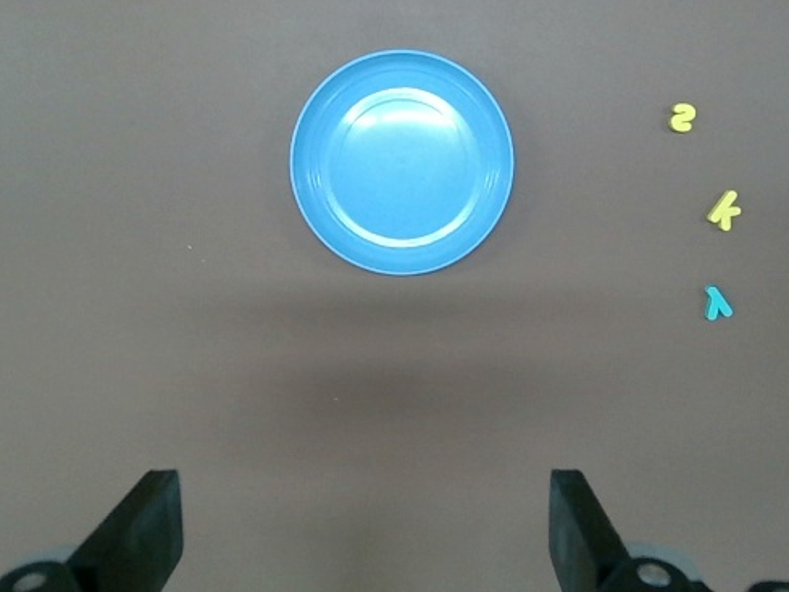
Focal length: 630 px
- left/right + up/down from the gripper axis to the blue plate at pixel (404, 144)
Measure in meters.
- 0.007 m right; 0.119 m up
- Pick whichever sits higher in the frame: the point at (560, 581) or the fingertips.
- the fingertips
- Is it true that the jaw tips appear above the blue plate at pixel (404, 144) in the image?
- no
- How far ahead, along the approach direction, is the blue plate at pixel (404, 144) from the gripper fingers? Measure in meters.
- 0.412 m
